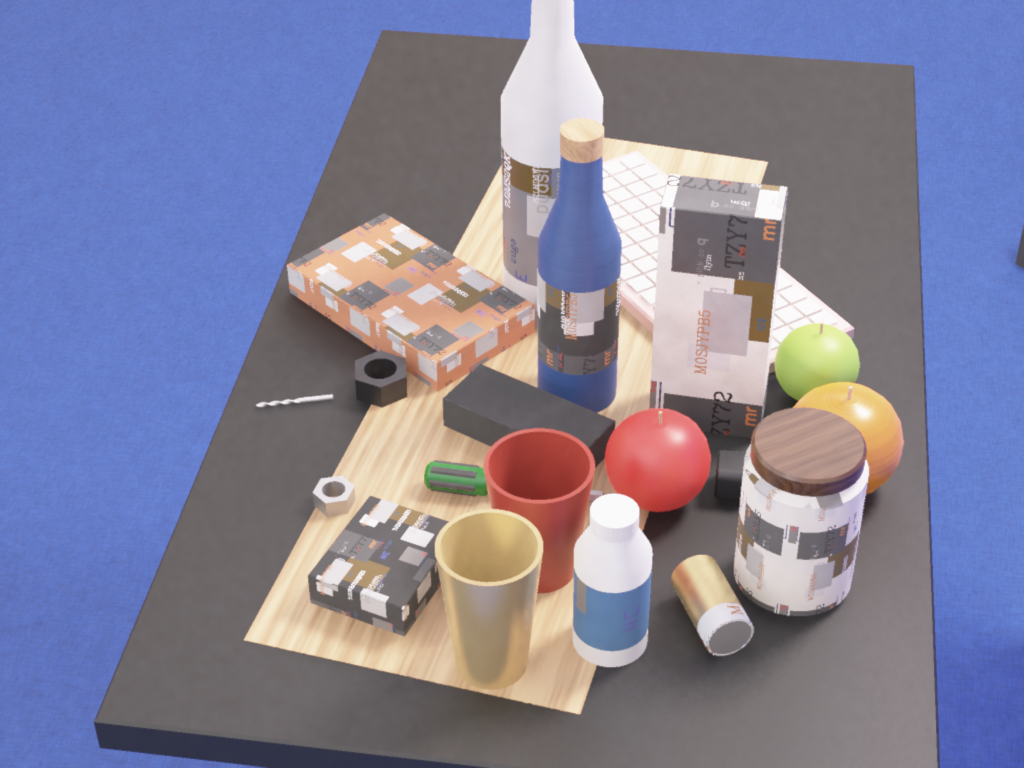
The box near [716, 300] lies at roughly 1.27 m from the camera.
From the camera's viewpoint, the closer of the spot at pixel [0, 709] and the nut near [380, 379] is the nut near [380, 379].
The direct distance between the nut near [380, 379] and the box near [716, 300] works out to 0.27 m.
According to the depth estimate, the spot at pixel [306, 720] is 1.15 m from the camera.
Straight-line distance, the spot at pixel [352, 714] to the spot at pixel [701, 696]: 0.22 m.
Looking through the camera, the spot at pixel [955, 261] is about 2.86 m away.
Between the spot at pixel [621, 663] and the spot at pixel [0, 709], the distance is 1.23 m.
